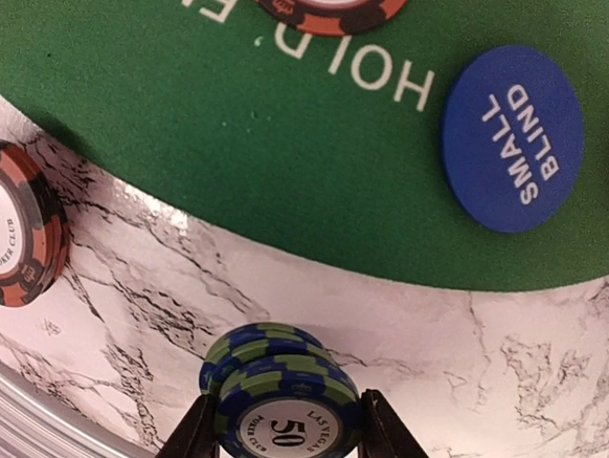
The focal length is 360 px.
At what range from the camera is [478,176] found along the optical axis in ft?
0.27

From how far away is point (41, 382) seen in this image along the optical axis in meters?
0.10

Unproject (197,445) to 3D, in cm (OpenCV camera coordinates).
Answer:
(-2.4, 4.9, 6.9)

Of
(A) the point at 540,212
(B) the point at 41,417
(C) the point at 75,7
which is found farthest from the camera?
(B) the point at 41,417

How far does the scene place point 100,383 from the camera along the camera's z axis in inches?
4.03

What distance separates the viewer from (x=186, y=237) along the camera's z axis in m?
0.09

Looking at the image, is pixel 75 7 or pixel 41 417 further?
pixel 41 417

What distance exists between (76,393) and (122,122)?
99 mm

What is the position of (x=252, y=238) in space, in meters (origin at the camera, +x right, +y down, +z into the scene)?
(-0.012, 0.002, 0.086)

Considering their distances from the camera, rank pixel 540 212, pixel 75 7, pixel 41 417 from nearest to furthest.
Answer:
1. pixel 75 7
2. pixel 540 212
3. pixel 41 417

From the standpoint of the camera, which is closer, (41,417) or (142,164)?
(142,164)

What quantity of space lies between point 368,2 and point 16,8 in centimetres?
8.9

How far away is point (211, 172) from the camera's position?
8.0 centimetres

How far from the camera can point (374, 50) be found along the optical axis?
74 mm

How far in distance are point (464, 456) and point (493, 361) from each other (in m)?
0.06

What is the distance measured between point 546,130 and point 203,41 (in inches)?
3.46

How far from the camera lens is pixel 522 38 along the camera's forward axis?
0.07 metres

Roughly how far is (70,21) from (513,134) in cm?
11.2

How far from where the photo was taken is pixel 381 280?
0.315 ft

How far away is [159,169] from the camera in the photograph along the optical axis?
0.08 m

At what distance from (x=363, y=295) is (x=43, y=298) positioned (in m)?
0.10

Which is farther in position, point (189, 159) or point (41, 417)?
point (41, 417)

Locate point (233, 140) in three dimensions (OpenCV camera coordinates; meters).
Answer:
(-0.016, -0.020, 0.078)
